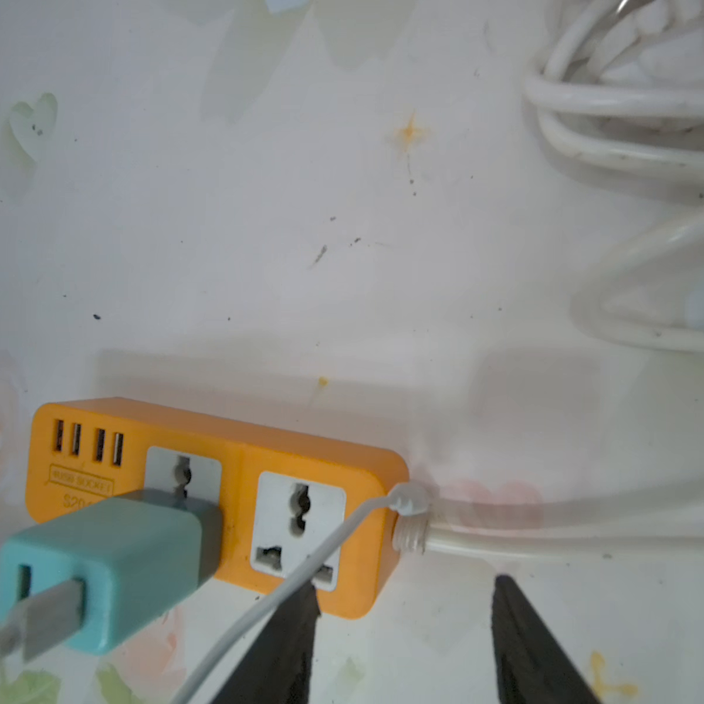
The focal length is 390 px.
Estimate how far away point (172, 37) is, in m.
0.192
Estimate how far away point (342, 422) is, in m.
0.168
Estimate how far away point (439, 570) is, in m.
0.158
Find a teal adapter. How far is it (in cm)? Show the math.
Position in the image: (136, 546)
Endpoints: (87, 506), (134, 632)
Apparent span = √((134 - 87)² + (632 - 506)²) = 134 px
Physical span ≈ 4.3 cm
Depth = focal length × physical span / apparent span = 390 × 4.3 / 134 = 12.5 cm
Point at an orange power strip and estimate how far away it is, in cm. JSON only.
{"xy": [93, 438], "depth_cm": 16.2}
